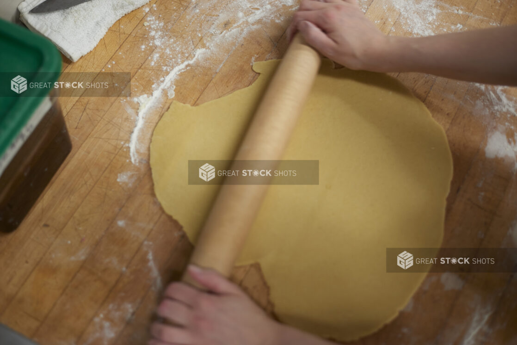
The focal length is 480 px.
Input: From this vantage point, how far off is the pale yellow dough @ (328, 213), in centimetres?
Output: Roughly 56.9 centimetres.
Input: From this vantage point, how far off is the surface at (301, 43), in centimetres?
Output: Roughly 60.4 centimetres.
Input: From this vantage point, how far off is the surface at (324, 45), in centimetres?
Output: Roughly 59.0 centimetres.
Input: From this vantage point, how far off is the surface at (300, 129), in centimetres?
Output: Roughly 60.5 centimetres.
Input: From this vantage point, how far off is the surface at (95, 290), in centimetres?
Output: Roughly 56.1 centimetres.
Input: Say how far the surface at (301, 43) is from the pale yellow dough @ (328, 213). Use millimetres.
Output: Around 214 millimetres, point to point.
